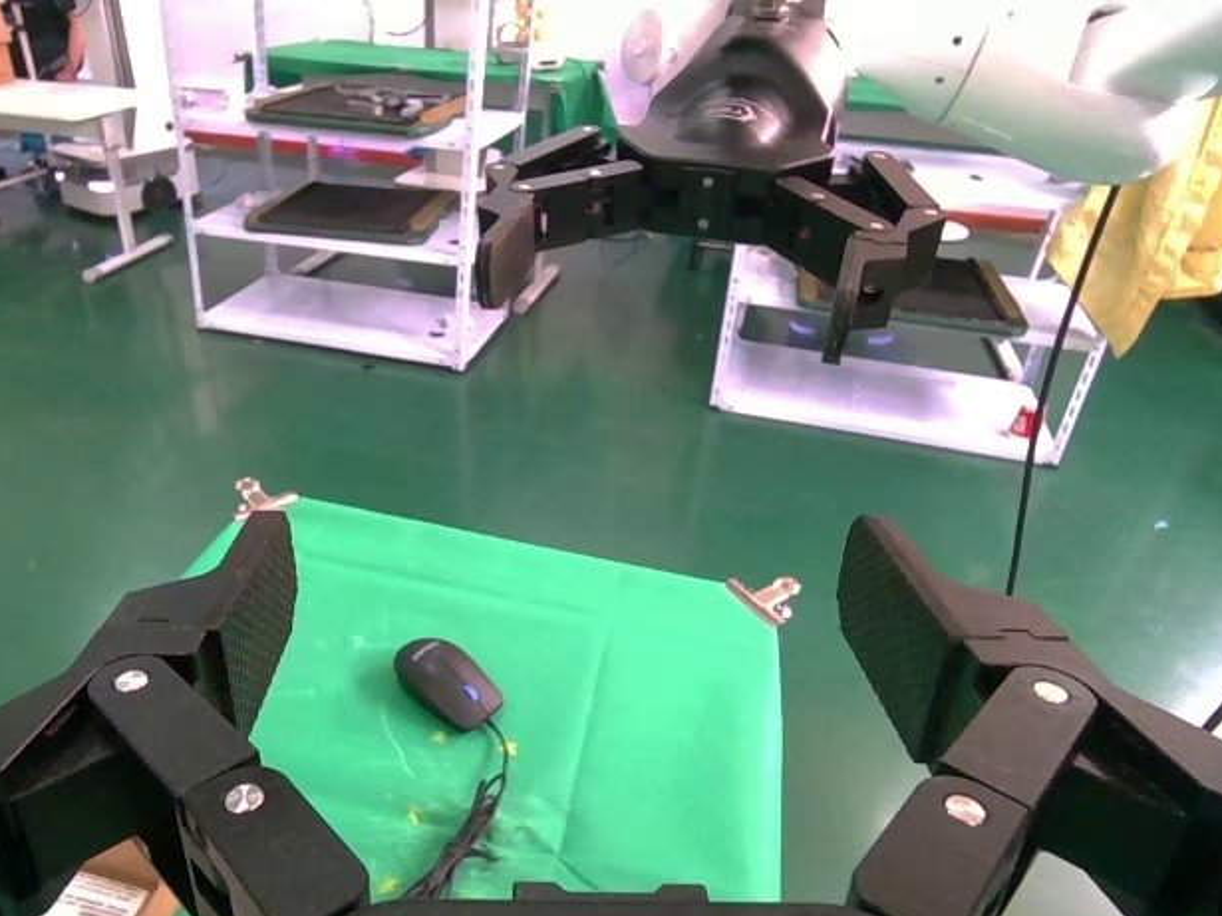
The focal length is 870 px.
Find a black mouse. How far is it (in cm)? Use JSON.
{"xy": [440, 674], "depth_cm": 70.1}
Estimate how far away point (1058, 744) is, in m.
0.094
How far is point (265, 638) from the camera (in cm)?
13.9
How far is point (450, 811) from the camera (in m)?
0.643
